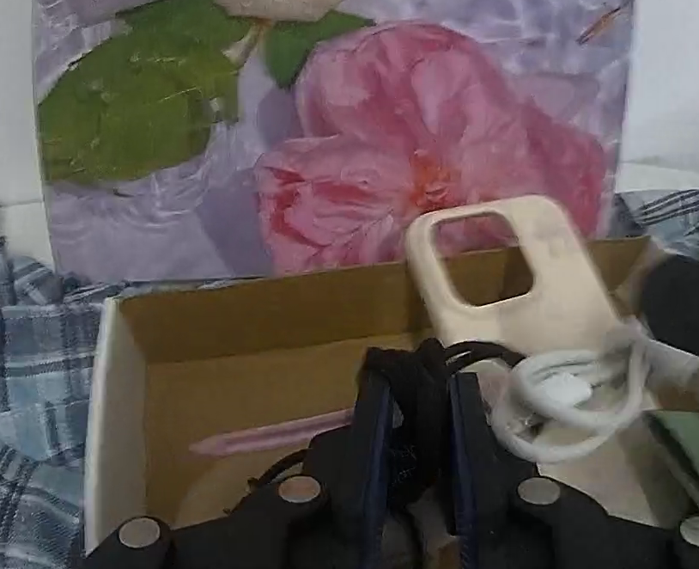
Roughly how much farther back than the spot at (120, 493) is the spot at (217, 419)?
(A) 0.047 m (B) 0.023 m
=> A
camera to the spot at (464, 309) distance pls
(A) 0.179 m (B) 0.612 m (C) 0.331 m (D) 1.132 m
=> A
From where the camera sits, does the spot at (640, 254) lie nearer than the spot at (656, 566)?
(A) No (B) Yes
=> A
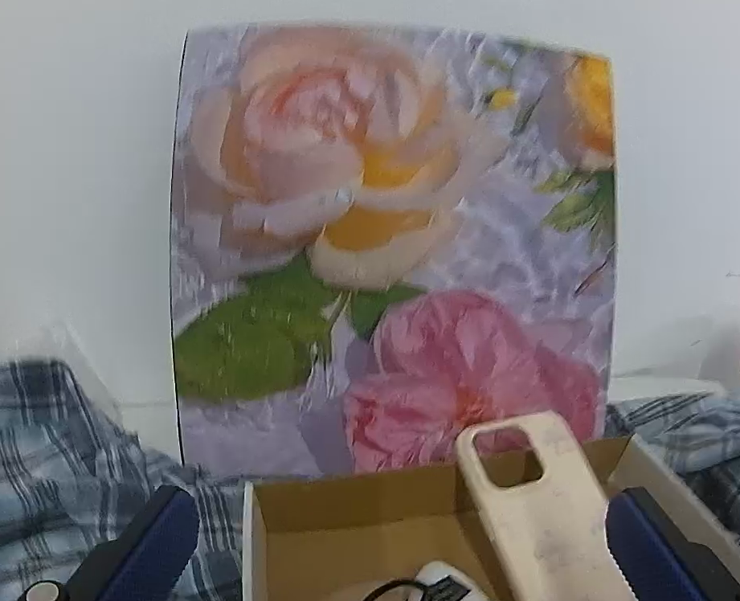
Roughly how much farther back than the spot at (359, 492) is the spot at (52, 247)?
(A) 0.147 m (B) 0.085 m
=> B
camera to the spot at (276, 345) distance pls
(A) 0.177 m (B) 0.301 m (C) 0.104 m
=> B
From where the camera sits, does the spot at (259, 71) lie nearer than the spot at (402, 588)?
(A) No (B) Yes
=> A
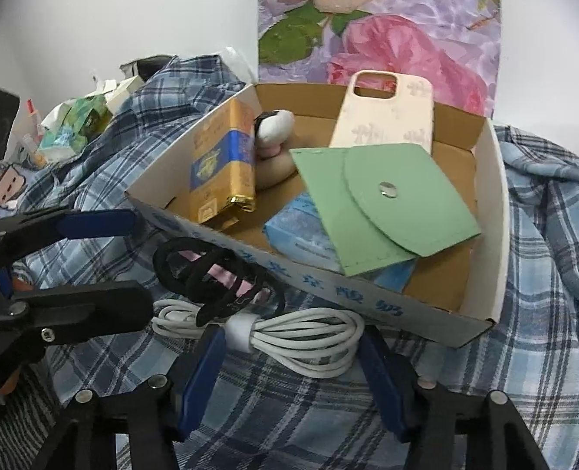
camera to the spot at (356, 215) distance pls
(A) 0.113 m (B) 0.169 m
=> A
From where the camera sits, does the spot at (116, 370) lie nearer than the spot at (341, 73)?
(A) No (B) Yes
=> B
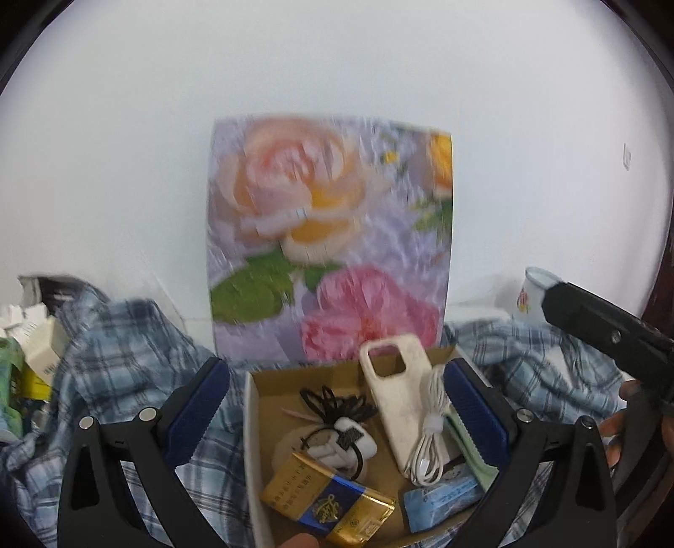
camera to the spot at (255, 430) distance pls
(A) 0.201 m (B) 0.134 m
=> A
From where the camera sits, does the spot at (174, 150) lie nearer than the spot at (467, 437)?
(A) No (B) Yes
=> A
